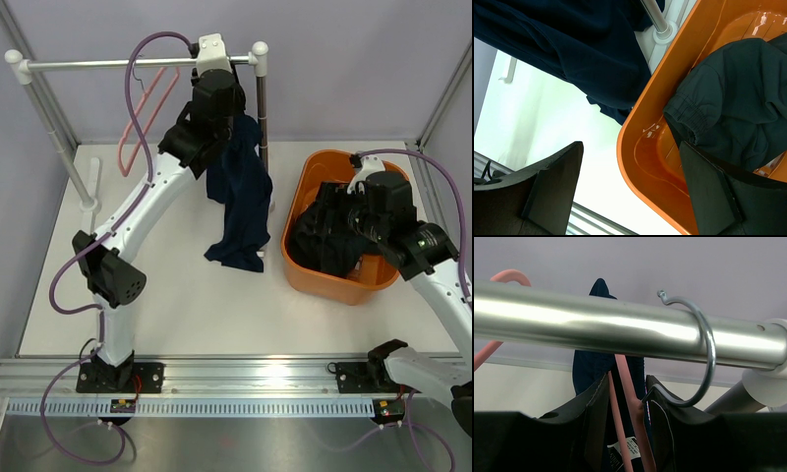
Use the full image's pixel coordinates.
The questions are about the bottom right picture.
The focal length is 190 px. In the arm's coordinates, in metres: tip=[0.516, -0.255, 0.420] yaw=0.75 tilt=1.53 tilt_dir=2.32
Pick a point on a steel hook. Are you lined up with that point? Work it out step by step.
Steel hook: pixel (709, 349)
Where the gripper would land, going straight down: (628, 380)
Offset right in the image ≈ 0.019 m
Offset up in the image ≈ -0.026 m (measured in the arm's xy plane; from this camera angle, the point appears above the landing spot)
Image right, in the arm's axes = (cos(yaw), sin(yaw)) = (cos(0.75), sin(0.75)) = (0.732, 0.682)
Image up, in the arm's axes = (-sin(yaw), cos(yaw)) = (-0.682, 0.732)
Move = offset right * image right + offset up * image up = 0.019 * (0.732, 0.682) + (-0.026) * (-0.682, 0.732) = (0.032, -0.006) m
Goal = tip + move = (0.516, -0.255) + (0.032, -0.006) = (0.548, -0.261) m
Distance to move = sqrt(0.032^2 + (-0.006)^2) = 0.033 m
Lined up (within 0.02 m)? 0.033 >= 0.02, so no
